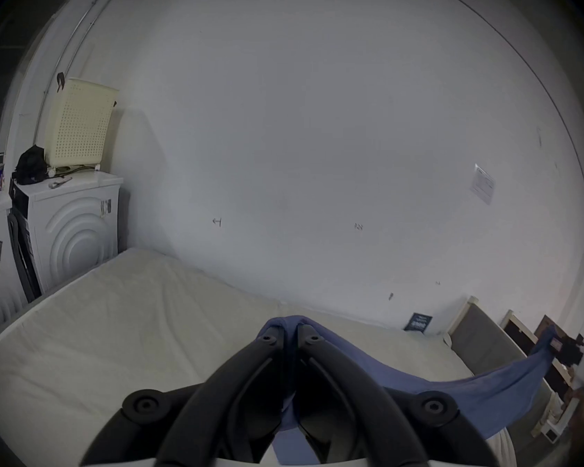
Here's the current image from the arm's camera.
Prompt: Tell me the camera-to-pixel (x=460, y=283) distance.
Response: About 39.8in from the camera.

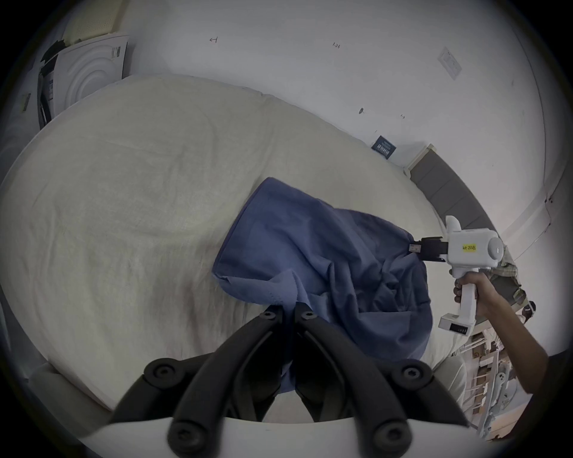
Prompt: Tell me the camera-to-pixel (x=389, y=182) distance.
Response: About 25.6in from the camera.

